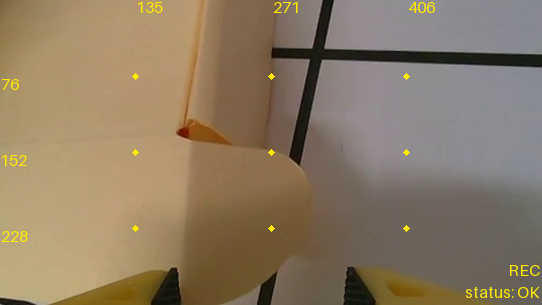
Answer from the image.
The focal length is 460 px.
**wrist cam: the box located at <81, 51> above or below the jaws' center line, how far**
Up 1.3 inches.

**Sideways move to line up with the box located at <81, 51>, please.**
Left 2.0 inches.

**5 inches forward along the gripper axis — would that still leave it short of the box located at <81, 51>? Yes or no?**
No.

